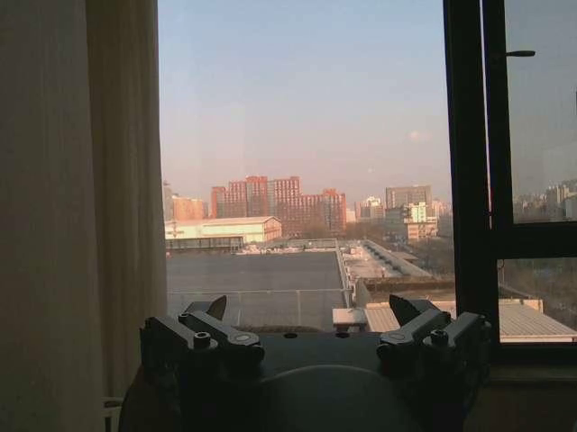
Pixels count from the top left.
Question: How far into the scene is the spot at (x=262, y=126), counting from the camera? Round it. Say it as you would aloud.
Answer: One hundred thirty-six centimetres.

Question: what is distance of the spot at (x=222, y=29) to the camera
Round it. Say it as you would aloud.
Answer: One hundred thirty-four centimetres.

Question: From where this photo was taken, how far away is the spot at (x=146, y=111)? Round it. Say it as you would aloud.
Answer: One hundred twenty-eight centimetres.

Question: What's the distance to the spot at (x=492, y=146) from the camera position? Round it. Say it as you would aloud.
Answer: One hundred thirty centimetres.

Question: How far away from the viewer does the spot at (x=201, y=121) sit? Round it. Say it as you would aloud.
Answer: One hundred thirty-seven centimetres.

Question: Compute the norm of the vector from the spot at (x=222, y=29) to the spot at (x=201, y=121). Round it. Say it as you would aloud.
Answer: Thirty-six centimetres.

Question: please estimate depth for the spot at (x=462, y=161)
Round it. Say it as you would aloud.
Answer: One hundred thirty-one centimetres.

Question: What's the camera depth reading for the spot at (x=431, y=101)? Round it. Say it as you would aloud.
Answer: One hundred thirty-three centimetres.

